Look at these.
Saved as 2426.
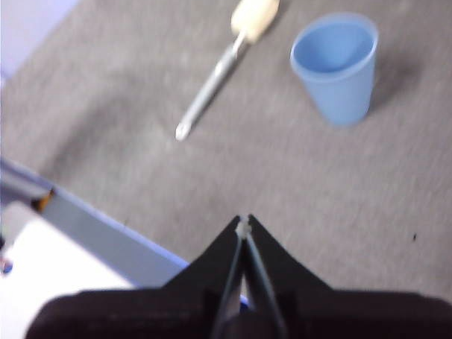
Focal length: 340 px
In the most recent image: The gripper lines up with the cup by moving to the right.
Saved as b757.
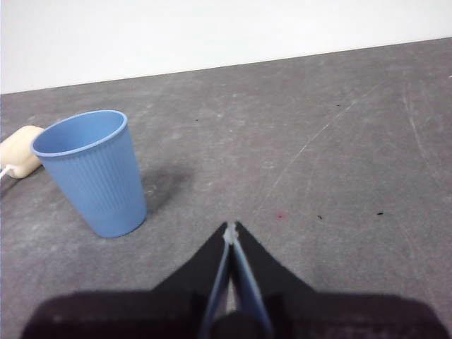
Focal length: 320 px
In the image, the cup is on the left.
